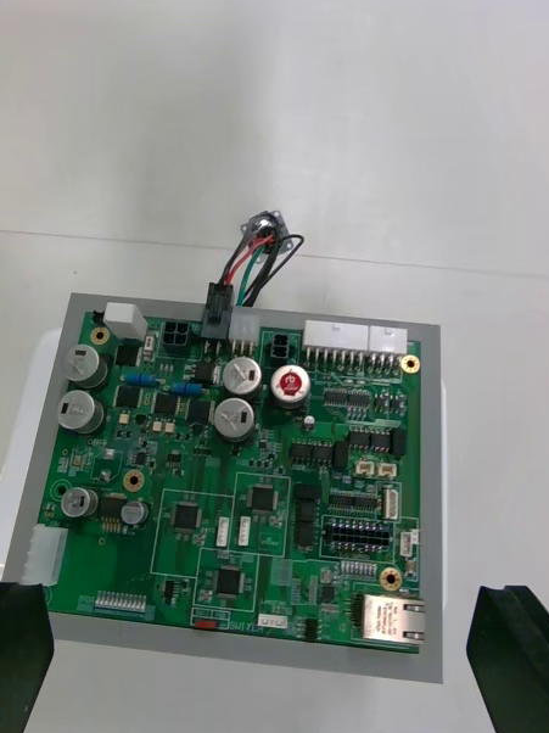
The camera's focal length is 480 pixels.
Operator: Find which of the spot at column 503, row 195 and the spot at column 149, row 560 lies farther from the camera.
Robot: the spot at column 503, row 195
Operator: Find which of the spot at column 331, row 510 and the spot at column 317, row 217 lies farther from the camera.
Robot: the spot at column 317, row 217
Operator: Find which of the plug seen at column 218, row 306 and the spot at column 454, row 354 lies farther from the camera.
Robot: the spot at column 454, row 354
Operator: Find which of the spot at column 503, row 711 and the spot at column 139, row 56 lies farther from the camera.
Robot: the spot at column 139, row 56
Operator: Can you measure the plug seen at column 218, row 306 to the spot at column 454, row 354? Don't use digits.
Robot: twenty-three centimetres
